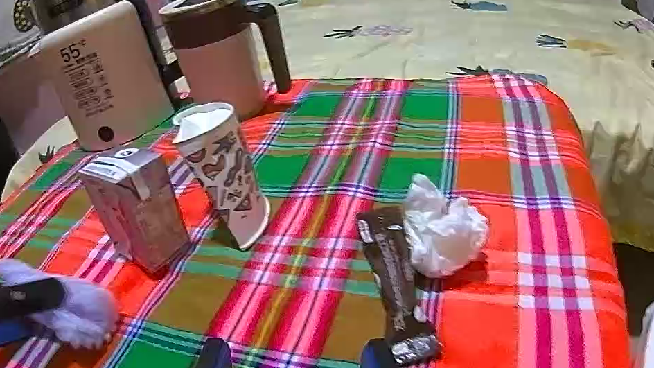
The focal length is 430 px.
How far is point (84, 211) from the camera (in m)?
0.355
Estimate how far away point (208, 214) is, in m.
0.304
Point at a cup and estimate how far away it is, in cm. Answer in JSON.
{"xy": [211, 144], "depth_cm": 23.8}
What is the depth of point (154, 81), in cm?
45.5
